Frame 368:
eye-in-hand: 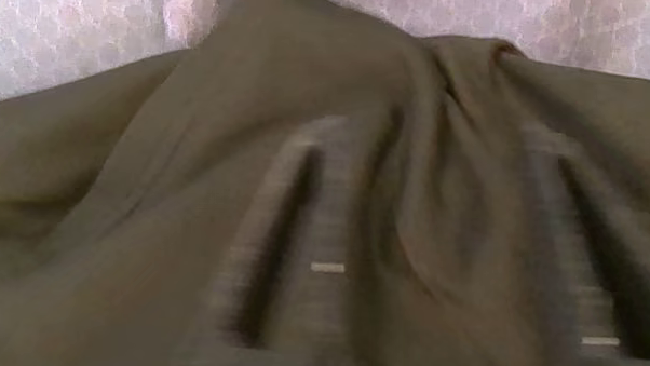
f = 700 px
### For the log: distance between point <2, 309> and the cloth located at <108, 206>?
Roughly 3.5 cm.

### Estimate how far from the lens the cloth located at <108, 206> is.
It's 18.3 cm away.

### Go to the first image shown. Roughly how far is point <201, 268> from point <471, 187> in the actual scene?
That's roughly 6.8 cm.

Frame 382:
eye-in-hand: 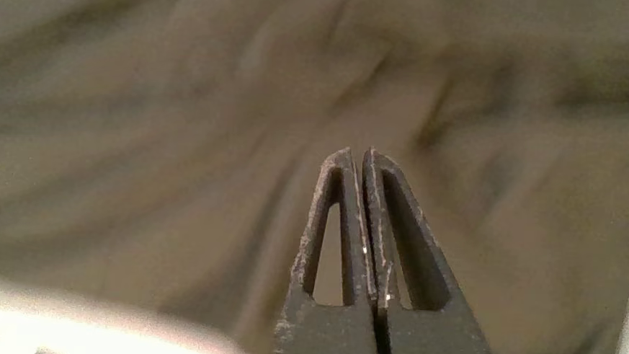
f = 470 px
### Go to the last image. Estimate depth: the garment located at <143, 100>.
It's roughly 28.7 cm from the lens.

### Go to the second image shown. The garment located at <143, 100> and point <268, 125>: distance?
approx 8.2 cm

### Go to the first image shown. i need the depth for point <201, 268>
17.1 cm, roughly.

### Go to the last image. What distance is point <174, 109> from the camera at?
The camera is 28.3 cm from point <174, 109>.

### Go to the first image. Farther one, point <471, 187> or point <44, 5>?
It would be point <44, 5>.

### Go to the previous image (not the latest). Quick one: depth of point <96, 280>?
About 17.3 cm.

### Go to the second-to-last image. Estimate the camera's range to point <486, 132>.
About 16.6 cm from the camera.

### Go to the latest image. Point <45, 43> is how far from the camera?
About 29.7 cm.

